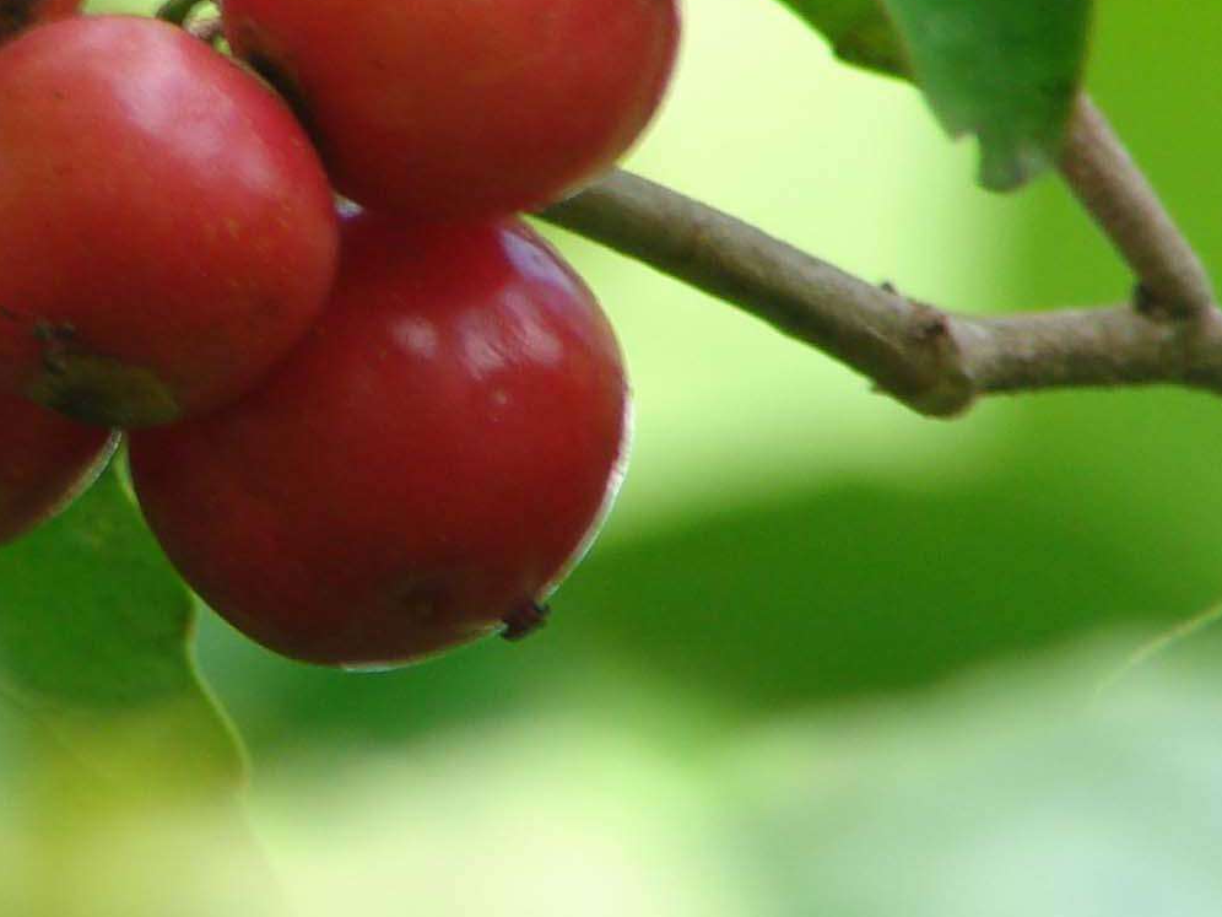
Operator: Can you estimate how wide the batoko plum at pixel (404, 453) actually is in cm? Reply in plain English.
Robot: Around 2 cm across.
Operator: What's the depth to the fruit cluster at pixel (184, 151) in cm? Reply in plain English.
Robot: It's 16 cm away.
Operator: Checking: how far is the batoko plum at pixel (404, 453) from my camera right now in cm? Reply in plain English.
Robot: About 17 cm.
